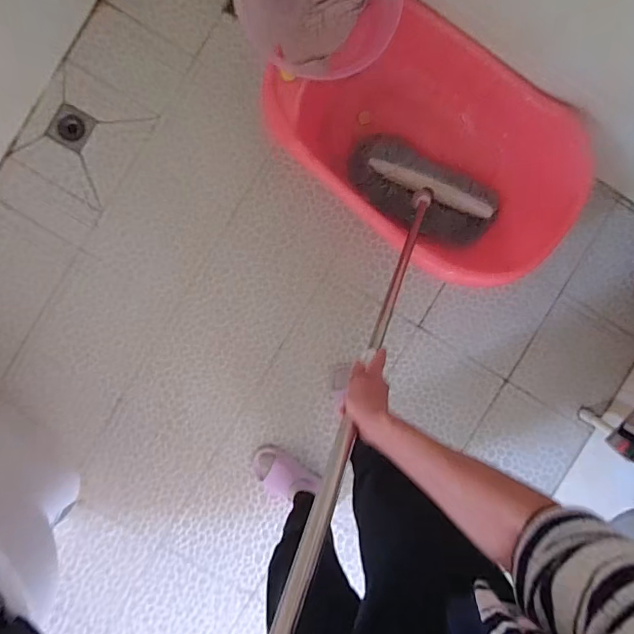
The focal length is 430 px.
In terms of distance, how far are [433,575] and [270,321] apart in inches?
30.19

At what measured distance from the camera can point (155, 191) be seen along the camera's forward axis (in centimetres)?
123.6

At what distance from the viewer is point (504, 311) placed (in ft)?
4.01

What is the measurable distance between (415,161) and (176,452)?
3.450 ft

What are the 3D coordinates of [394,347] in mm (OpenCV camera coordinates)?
(228, 86, 1253)

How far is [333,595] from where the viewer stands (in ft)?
2.52

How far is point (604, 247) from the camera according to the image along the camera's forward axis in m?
1.22

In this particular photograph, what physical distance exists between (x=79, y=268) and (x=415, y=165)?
96.9 centimetres

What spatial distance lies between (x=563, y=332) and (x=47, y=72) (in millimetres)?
1617

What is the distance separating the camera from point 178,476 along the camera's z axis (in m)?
1.30

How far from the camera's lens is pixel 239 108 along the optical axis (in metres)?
1.19

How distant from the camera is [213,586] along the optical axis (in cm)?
134.9

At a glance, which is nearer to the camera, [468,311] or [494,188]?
[494,188]

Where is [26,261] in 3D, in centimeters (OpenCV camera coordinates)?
(-79.0, -15.8, 124.9)

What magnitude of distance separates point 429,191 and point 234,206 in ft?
1.76

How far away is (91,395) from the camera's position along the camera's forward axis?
127.1cm

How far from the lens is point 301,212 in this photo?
1.21 meters

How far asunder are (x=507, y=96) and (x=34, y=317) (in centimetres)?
136.6

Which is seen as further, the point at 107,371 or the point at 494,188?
the point at 107,371

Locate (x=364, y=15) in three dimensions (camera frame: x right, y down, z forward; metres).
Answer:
(0.104, -0.660, 0.898)
